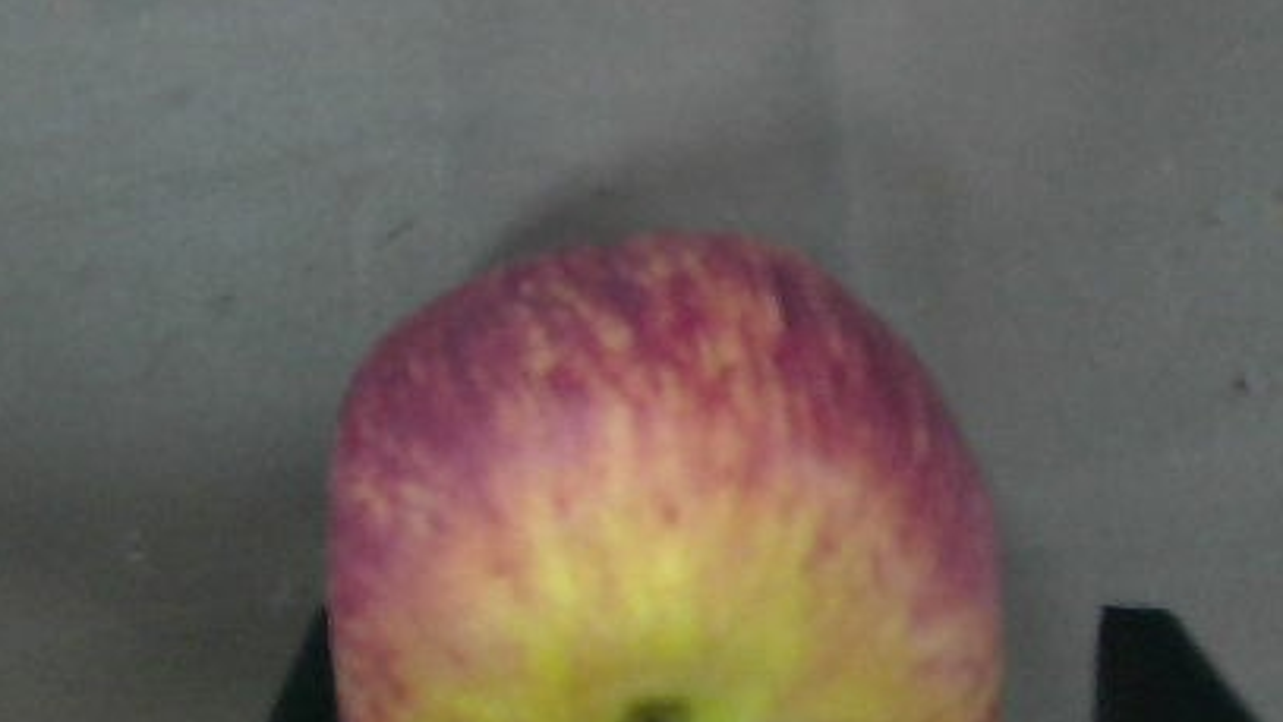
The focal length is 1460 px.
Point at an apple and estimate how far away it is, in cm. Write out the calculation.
Pixel: (669, 635)
Endpoints: (329, 592), (997, 592)
Size in pixels = 997 − 329 = 668 px
Actual size ≈ 5.2 cm
Depth = focal length × actual size ÷ size in pixels = 1460 × 5.2 ÷ 668 = 11.4 cm
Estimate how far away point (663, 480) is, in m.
0.104
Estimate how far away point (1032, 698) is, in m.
0.171
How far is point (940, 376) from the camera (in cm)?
16.6
